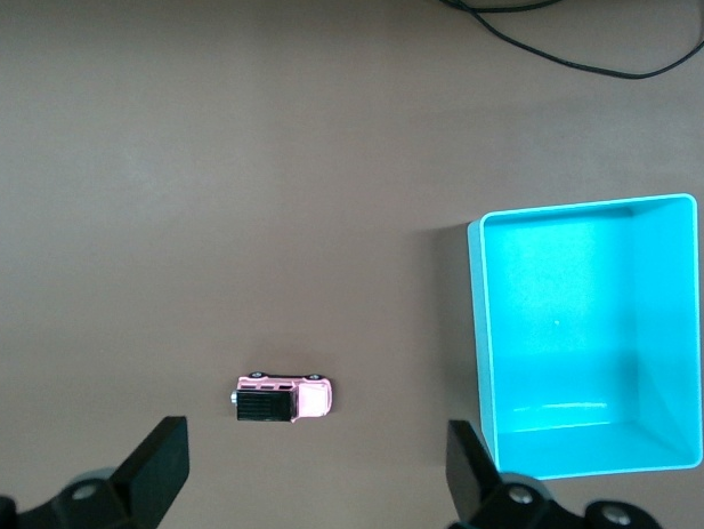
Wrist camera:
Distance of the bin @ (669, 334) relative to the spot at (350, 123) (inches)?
18.9
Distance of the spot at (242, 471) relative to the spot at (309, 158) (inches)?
17.7
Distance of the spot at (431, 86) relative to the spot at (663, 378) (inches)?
18.8
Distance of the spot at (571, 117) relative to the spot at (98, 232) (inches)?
25.5
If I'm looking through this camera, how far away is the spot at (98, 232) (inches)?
23.5
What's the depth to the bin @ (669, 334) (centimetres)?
54.2
